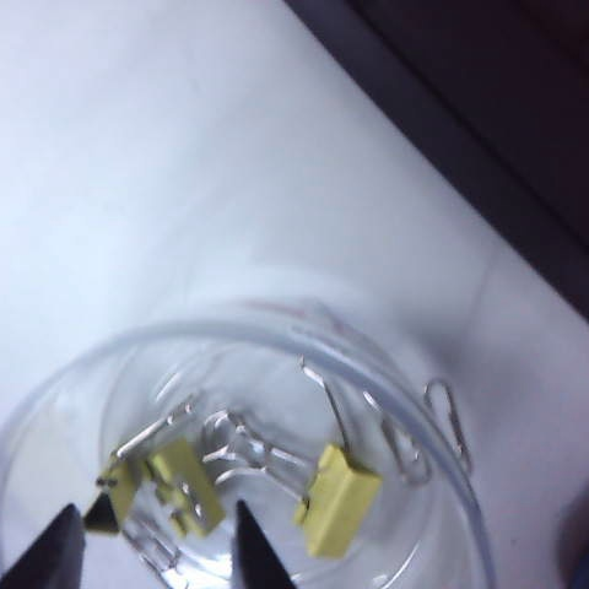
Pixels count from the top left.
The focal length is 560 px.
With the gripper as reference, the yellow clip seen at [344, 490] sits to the right.
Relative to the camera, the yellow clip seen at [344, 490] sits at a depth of 6 inches.
